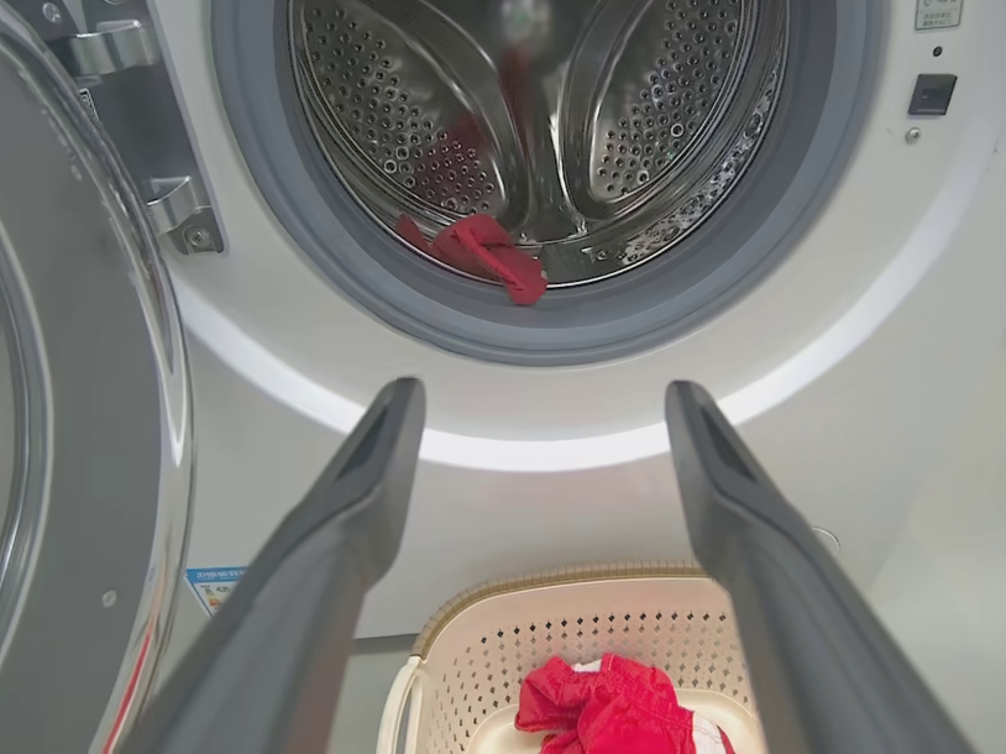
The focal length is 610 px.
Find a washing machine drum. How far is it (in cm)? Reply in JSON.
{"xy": [546, 53], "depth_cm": 62.2}
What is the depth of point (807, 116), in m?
0.314
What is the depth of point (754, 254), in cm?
34.1
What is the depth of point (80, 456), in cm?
20.9
